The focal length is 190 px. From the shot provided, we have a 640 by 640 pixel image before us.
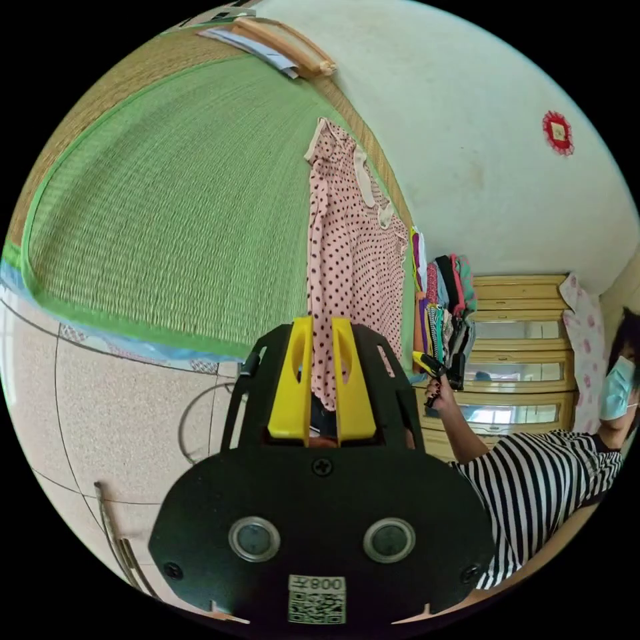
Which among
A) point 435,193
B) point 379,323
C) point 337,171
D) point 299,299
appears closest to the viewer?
point 299,299

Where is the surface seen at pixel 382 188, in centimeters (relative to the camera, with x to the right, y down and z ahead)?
(21.2, -48.8, 54.6)

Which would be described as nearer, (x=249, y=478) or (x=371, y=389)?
(x=249, y=478)

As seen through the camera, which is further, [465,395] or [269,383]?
[465,395]

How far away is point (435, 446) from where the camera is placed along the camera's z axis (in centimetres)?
126.4

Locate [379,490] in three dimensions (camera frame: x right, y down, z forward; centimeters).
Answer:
(1.6, 4.7, 4.0)

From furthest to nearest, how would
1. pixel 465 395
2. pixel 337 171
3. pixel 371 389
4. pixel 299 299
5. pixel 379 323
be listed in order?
pixel 465 395 > pixel 379 323 > pixel 337 171 > pixel 299 299 > pixel 371 389

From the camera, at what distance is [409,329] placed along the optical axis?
0.80 metres

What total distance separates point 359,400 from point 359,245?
36.4 centimetres

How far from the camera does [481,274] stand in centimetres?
137.8

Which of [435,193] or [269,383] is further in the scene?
[435,193]

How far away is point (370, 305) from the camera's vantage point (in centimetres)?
40.7

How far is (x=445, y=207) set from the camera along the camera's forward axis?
0.83 m

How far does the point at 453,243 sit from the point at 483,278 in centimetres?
65.2

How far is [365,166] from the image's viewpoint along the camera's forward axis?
41.3 cm

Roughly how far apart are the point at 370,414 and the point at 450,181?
1.16 m

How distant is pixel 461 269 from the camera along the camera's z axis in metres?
1.12

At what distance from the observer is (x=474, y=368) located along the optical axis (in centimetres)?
130.4

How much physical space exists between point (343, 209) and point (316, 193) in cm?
7.2

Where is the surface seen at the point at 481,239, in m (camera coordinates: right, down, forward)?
(1.146, -0.620, 0.981)

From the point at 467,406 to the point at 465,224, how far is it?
57.04 inches

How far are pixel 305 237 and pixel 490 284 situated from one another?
6.391ft

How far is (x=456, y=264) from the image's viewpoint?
3.780ft
